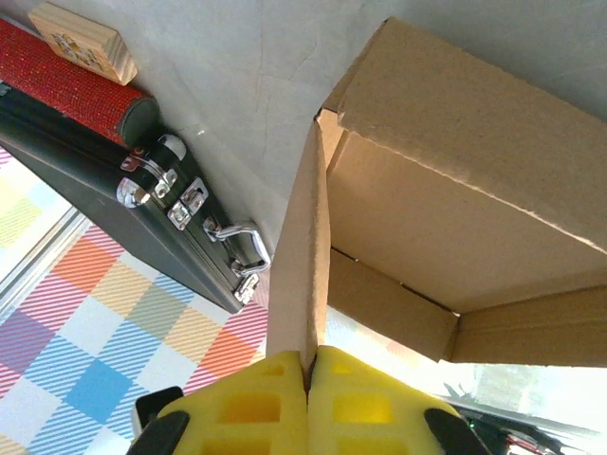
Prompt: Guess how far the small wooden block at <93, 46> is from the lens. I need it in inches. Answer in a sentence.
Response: In this image, the depth of the small wooden block at <93, 46> is roughly 8.3 in.

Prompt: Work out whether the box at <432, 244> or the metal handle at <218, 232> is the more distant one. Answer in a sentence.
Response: In this photo, of the box at <432, 244> and the metal handle at <218, 232>, the more distant one is the metal handle.

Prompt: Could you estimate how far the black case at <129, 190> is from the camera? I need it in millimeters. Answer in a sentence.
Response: Measured from the camera, the black case at <129, 190> is 255 mm away.

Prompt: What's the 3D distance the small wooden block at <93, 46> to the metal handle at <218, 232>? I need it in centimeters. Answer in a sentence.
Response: The distance separating the small wooden block at <93, 46> and the metal handle at <218, 232> is roughly 17.6 cm.

